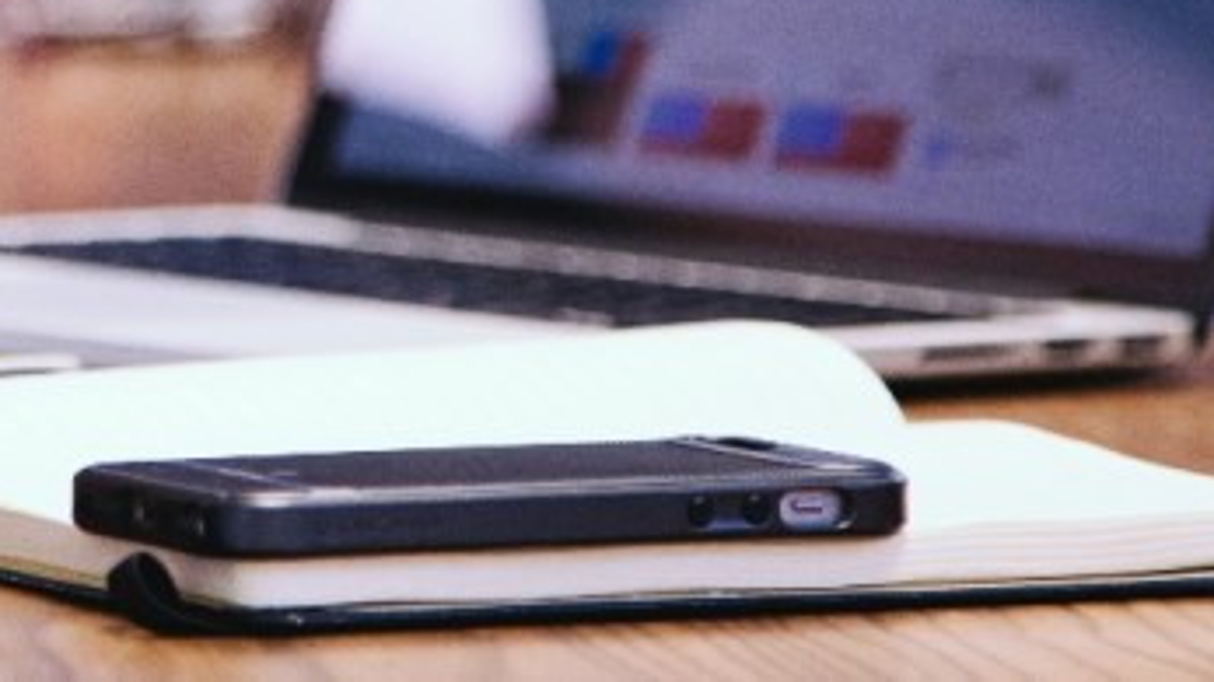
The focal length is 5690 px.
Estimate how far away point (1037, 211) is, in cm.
102.4
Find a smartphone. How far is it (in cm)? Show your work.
Position in the image: (491, 494)
Edge pixels: (78, 508), (900, 487)
Size in pixels = sqrt((900 - 78)^2 + (508 - 487)^2) = 822 px
Actual size ≈ 11.6 cm
Distance = focal length * actual size / size in pixels = 5690 * 11.6 / 822 = 80.3 cm
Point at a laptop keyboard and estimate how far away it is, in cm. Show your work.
Position in the image: (474, 281)
Edge pixels: (1, 246), (998, 302)
Size in pixels = sqrt((998 - 1)^2 + (302 - 246)^2) = 999 px
Actual size ≈ 18.4 cm
Distance = focal length * actual size / size in pixels = 5690 * 18.4 / 999 = 104.8 cm
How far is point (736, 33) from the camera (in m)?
1.10
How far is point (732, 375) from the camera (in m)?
0.86
